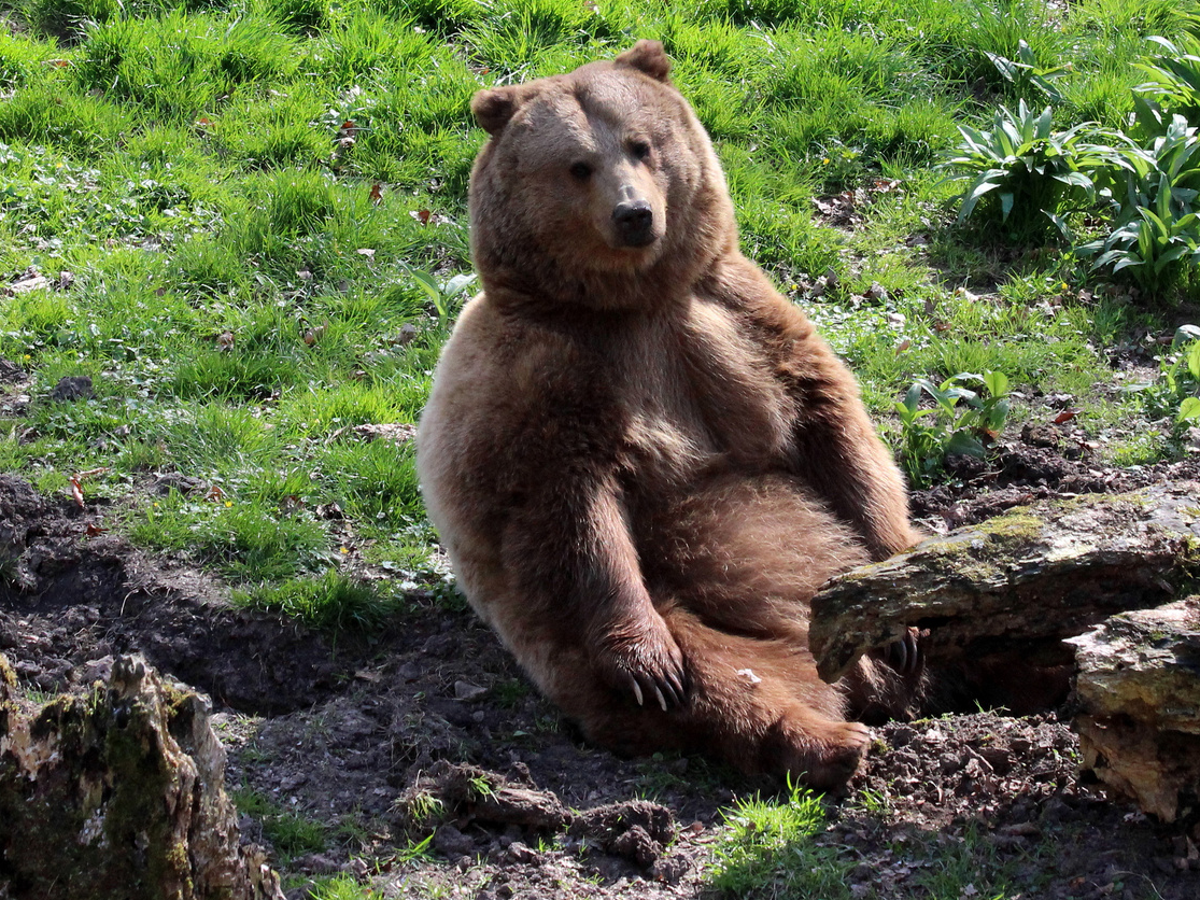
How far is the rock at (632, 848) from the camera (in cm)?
761.7
